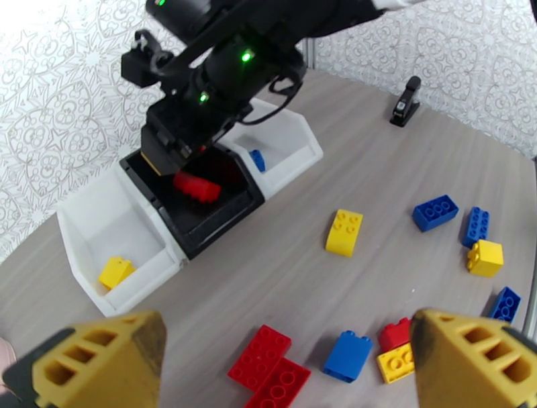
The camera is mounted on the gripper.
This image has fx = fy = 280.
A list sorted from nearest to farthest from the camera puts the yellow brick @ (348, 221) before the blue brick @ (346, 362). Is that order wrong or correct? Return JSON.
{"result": "wrong"}

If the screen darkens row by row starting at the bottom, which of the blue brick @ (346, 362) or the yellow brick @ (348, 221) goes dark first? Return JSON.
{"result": "the blue brick"}

